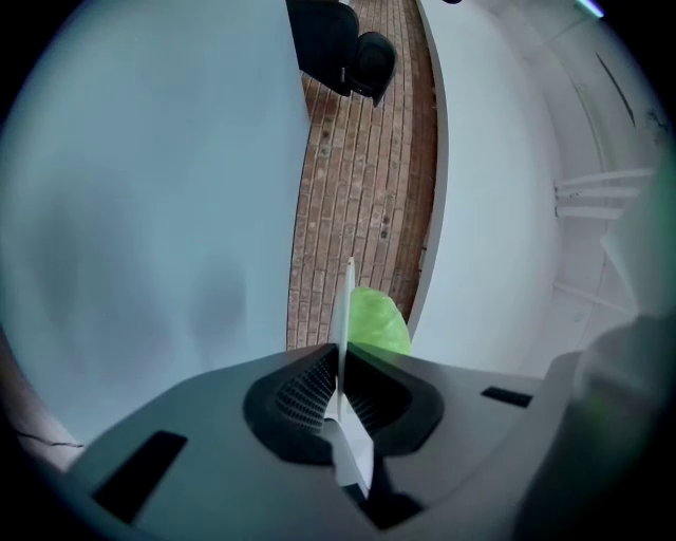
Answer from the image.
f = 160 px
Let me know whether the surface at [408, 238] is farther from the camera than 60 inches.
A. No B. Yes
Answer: A.
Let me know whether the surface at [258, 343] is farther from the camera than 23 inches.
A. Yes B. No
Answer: B.
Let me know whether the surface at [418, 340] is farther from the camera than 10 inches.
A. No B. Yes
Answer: B.
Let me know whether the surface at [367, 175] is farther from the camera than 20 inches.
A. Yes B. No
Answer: A.
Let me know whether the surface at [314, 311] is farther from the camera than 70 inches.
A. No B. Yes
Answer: A.
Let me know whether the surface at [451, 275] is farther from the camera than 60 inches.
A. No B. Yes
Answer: A.
